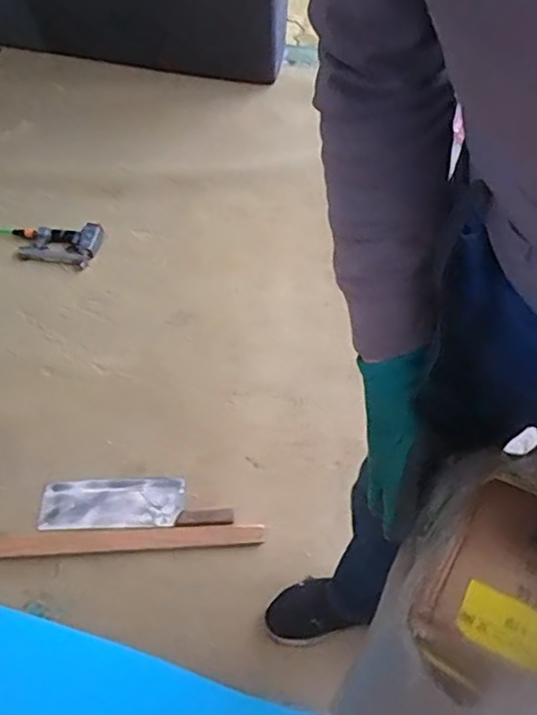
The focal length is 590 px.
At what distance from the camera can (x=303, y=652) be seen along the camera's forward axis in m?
1.063

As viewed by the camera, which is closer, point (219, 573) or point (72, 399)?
point (219, 573)

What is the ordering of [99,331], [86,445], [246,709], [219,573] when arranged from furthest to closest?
[99,331] → [86,445] → [219,573] → [246,709]

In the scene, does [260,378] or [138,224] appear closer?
[260,378]

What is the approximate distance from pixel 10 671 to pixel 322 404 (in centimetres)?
78.4

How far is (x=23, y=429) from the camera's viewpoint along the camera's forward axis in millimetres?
1326

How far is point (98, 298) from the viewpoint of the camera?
1.514m

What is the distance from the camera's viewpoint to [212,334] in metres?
1.472

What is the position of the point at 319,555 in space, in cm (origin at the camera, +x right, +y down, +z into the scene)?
(10.2, 39.8, 118.8)

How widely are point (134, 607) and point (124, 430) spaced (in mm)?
381

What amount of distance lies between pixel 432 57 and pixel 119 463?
43.39 inches

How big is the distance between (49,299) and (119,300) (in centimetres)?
17.1

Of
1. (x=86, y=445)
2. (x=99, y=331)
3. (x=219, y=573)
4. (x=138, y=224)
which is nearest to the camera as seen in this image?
(x=219, y=573)

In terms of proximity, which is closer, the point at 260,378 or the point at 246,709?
the point at 246,709

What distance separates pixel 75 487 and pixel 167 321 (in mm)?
467

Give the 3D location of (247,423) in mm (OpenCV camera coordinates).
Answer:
(-47, 147, 1328)

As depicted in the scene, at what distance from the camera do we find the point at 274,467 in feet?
4.206

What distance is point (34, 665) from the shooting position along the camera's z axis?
1.042m

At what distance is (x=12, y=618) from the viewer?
1094 mm

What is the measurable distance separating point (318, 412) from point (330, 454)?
0.333ft

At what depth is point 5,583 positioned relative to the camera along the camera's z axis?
44.74 inches

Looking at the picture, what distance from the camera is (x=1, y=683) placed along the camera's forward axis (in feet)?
3.333

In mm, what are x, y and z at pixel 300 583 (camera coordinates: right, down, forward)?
(63, 445, 1167)
